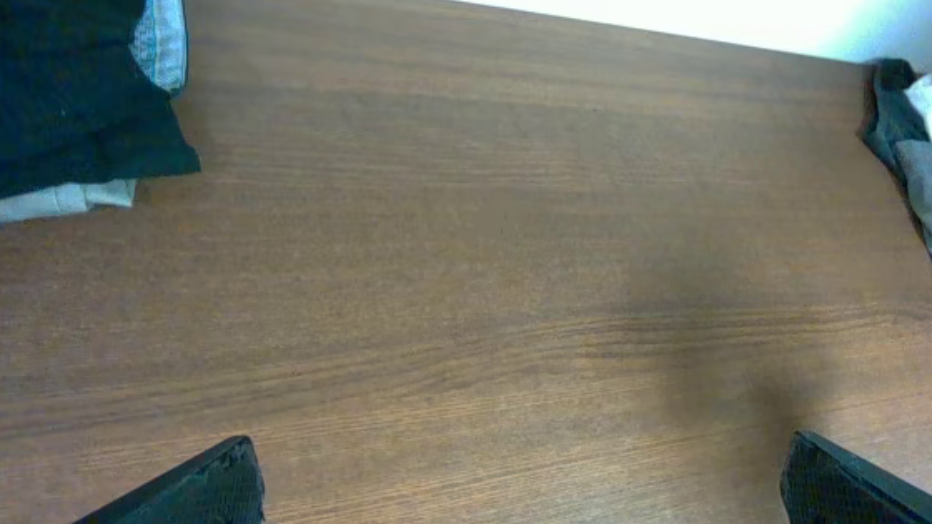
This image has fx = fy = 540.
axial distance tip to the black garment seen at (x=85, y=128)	251 mm.
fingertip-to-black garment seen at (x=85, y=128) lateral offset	261 mm to the left.
